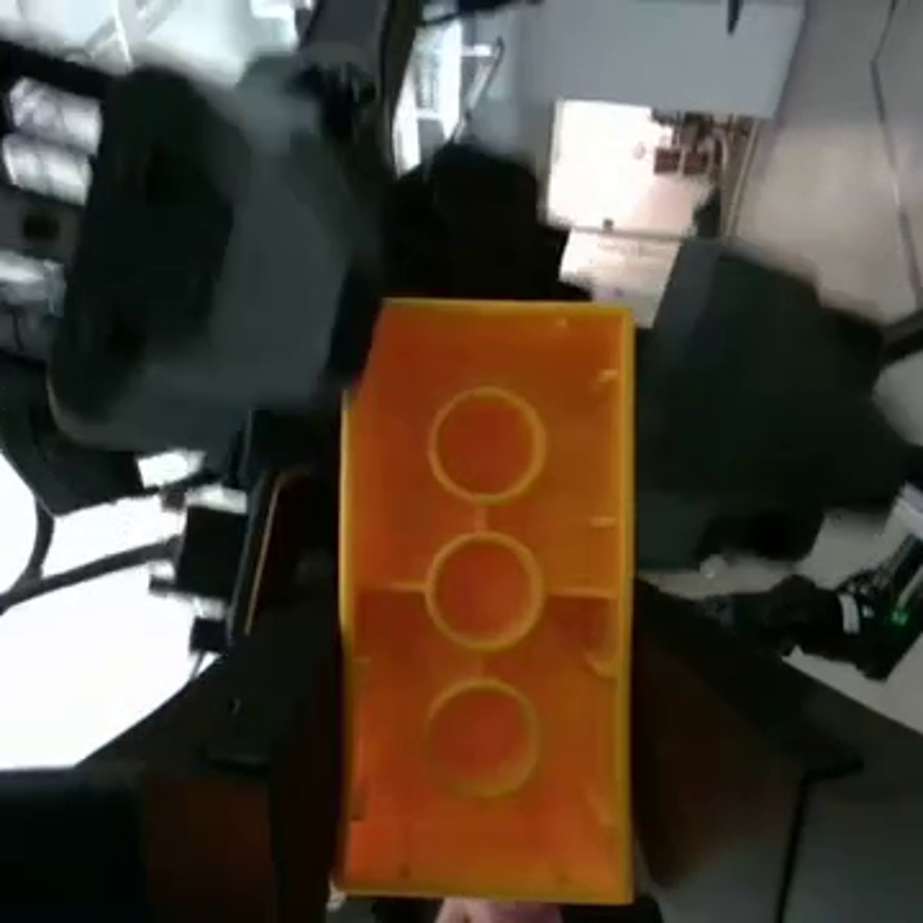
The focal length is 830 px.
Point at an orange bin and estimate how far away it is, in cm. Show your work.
Location: (485, 444)
Opposite edges: (343, 599), (630, 603)
Span in pixels = √((630 - 343)² + (603 - 599)²) = 287 px
True span ≈ 3.1 cm
Depth = focal length · true span / span in pixels = 830 · 3.1 / 287 = 9.0 cm
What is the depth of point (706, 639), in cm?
8.3
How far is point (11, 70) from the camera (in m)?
0.13
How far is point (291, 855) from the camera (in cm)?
6.6
